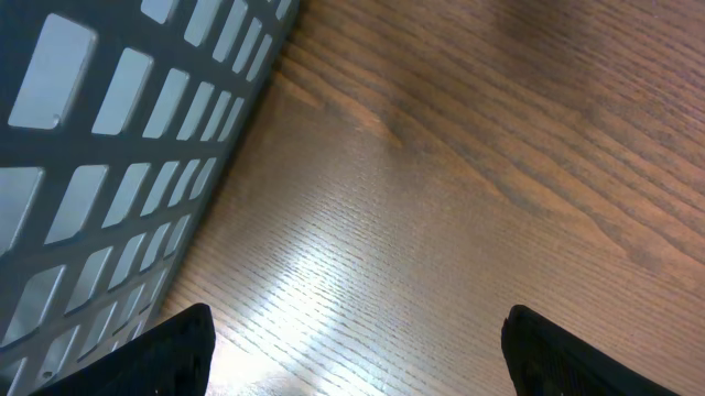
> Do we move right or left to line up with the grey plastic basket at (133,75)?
Measured against the claw, the grey plastic basket at (133,75) lies left.
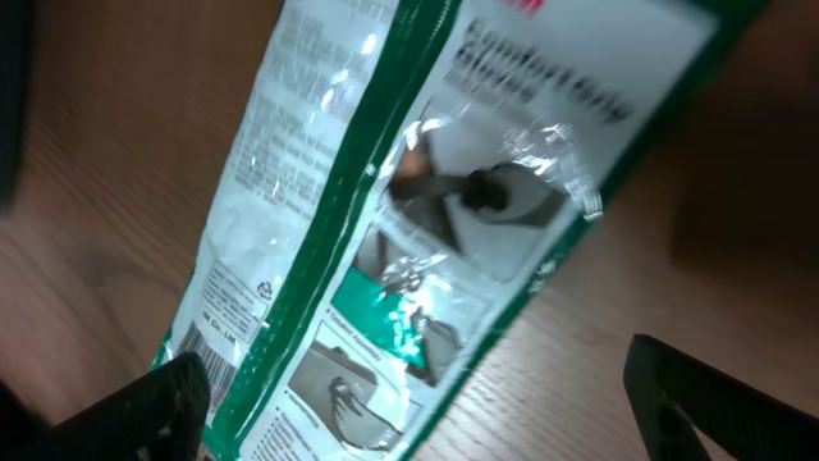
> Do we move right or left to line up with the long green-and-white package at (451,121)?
Measured against the claw, the long green-and-white package at (451,121) lies right.
